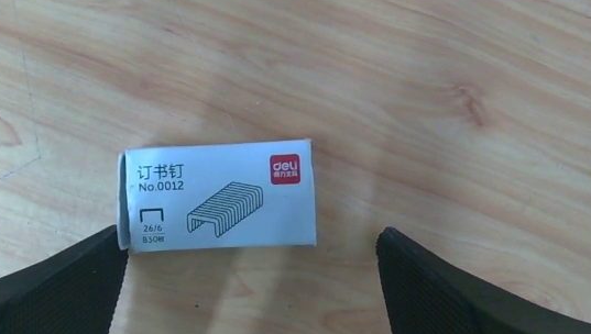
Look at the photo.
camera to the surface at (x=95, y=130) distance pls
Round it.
0.15 meters

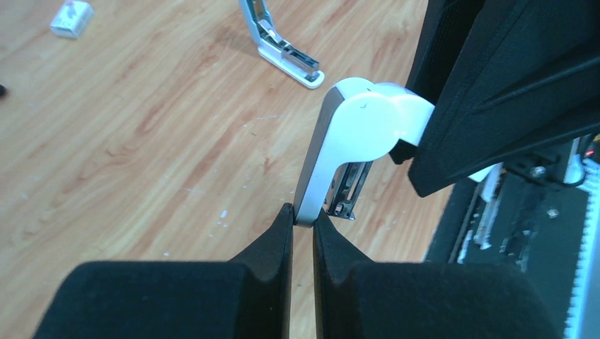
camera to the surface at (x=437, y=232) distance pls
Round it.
0.34 meters

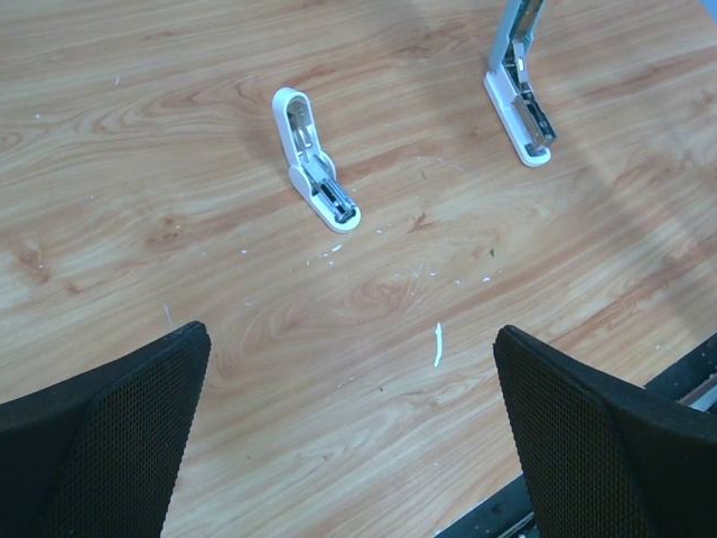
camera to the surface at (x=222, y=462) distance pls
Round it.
0.31 meters

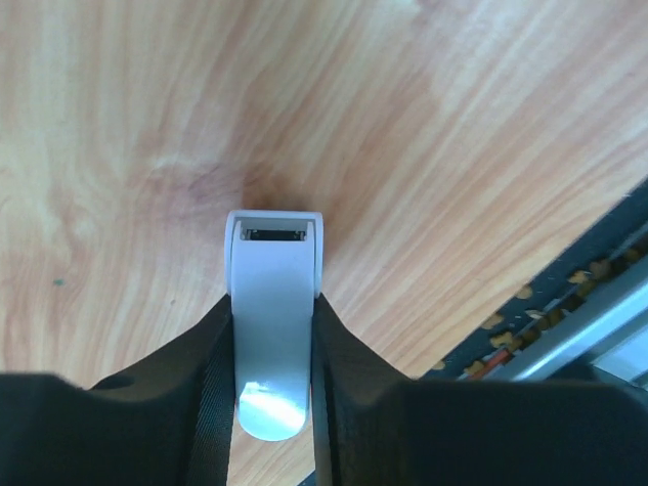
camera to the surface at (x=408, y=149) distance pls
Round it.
0.13 meters

